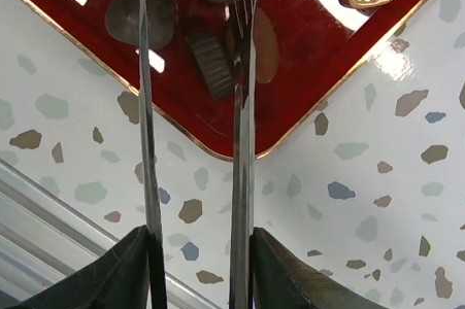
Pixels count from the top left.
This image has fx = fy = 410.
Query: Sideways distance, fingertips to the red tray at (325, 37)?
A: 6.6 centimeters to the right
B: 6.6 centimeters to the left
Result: A
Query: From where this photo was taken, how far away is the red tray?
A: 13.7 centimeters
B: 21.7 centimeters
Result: B
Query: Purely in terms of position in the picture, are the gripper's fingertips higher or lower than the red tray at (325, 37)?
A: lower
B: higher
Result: A
